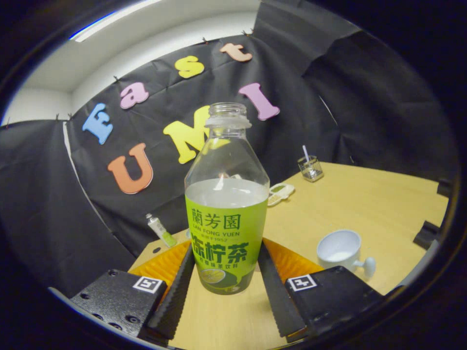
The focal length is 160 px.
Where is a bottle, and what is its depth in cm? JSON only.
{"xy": [225, 198], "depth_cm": 8.9}
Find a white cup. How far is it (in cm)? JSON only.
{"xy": [340, 243], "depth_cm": 18.3}
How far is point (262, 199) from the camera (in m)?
0.096
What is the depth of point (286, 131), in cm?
83.2
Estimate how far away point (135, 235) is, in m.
0.813
